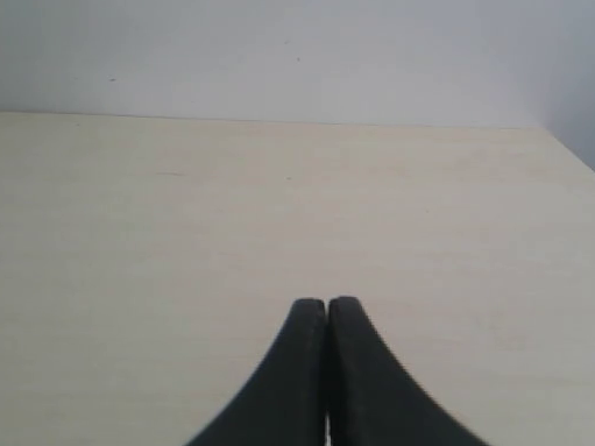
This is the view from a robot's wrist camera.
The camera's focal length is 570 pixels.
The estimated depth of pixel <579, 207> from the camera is 22 inches.
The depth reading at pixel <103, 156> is 23 inches.
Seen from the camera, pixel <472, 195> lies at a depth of 22 inches.
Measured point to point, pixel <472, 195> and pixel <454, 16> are 9 inches apart.
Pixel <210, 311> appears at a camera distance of 15 inches.
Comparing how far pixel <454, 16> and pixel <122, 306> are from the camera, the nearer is pixel <122, 306>.
